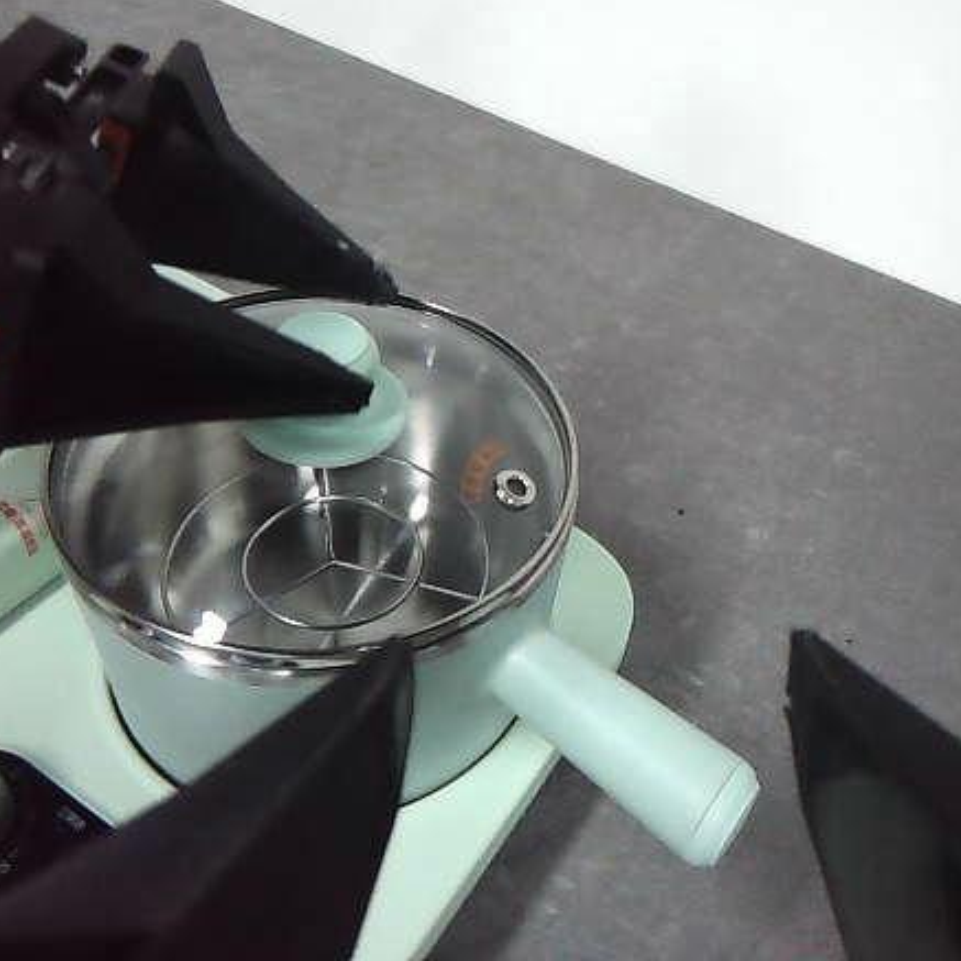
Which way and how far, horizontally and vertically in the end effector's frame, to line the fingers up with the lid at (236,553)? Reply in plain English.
The alignment correction needed for the lid at (236,553) in the gripper's frame is 11.6 centimetres to the left and 8.0 centimetres down.

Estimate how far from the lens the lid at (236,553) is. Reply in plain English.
Along the camera's viewing axis, the lid at (236,553) is 31.8 centimetres out.

